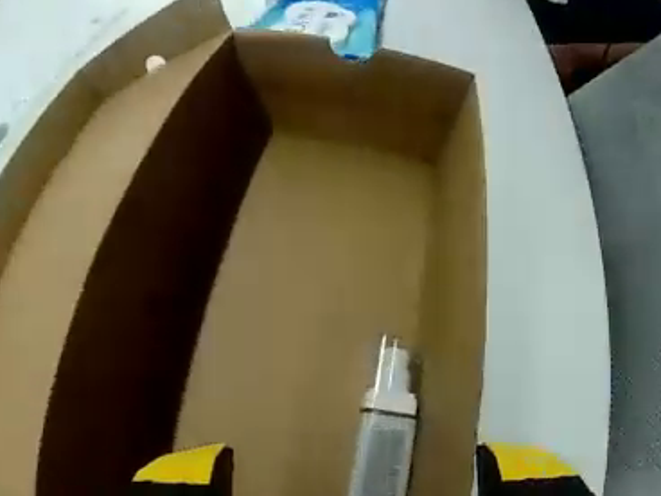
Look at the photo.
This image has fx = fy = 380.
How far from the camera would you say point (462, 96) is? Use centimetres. 21.5 cm
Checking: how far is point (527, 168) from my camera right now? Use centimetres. 29.3 cm
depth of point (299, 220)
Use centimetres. 24.5 cm
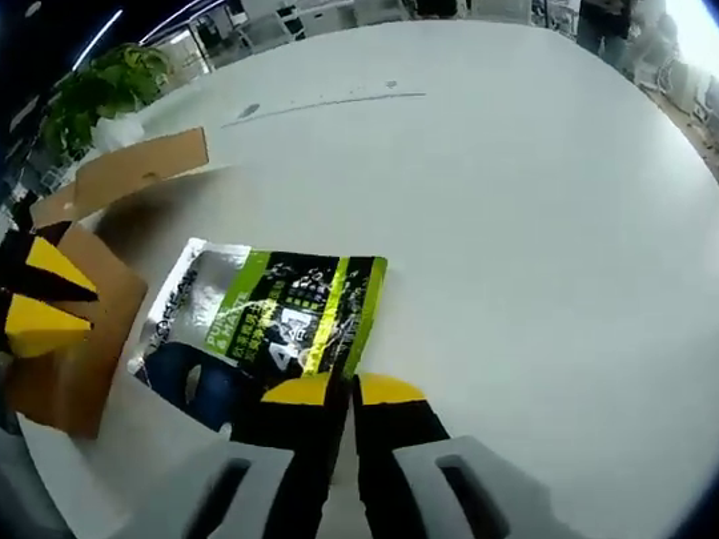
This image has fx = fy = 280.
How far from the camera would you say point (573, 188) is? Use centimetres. 15.4 cm
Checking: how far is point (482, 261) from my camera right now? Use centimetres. 14.4 cm
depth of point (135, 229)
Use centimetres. 24.6 cm
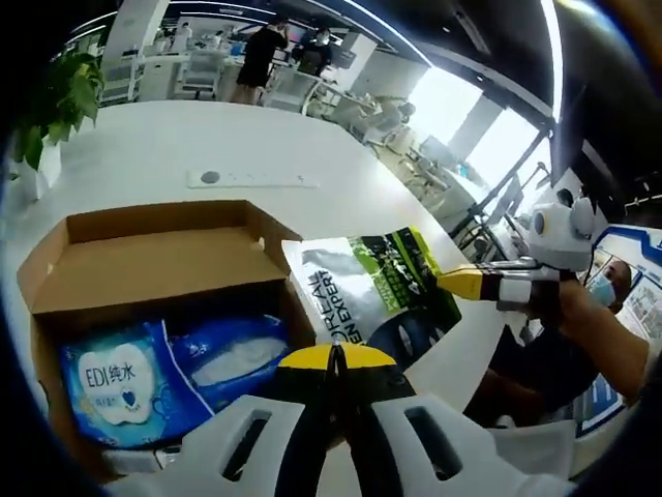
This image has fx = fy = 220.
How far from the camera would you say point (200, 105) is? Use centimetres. 57.1 cm
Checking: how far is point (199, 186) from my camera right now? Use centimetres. 33.1 cm
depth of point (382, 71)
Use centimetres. 459.5 cm
